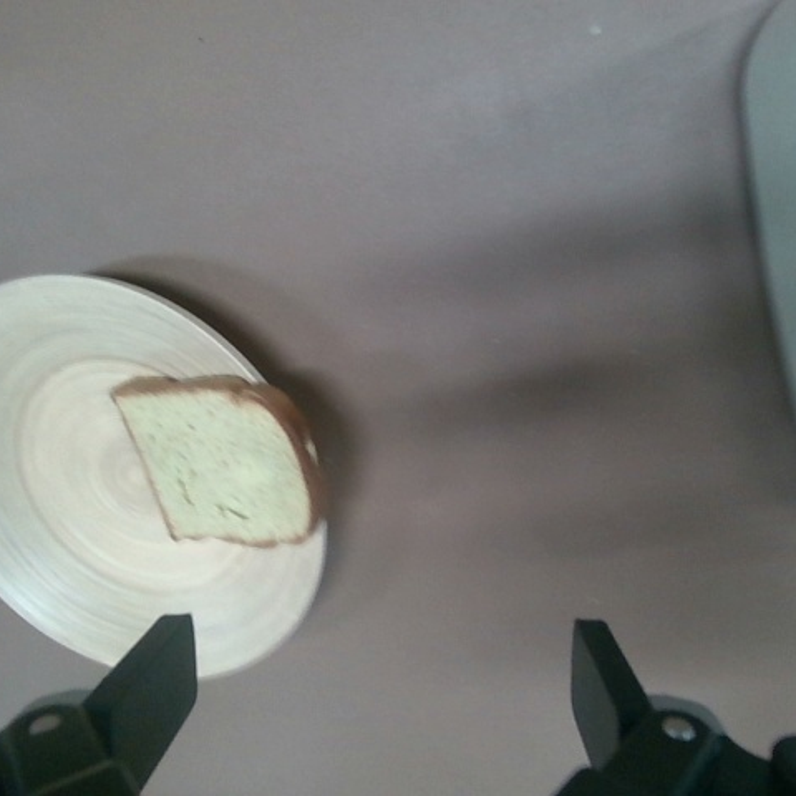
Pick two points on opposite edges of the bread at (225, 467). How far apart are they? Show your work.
Physical size: about 11.6 cm
Edge pixels: (188, 379), (258, 546)
Size in the image = sqrt((258 - 188)^2 + (546 - 379)^2) = 181 px
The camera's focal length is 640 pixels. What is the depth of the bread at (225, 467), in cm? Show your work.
Depth = focal length * physical size / size in the image = 640 * 11.6 / 181 = 41.0 cm
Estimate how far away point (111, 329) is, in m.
0.406
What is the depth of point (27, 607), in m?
0.499
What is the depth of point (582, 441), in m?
0.392
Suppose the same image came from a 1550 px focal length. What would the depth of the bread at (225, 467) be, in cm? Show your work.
Depth = focal length * physical size / size in the image = 1550 * 11.6 / 181 = 99.3 cm
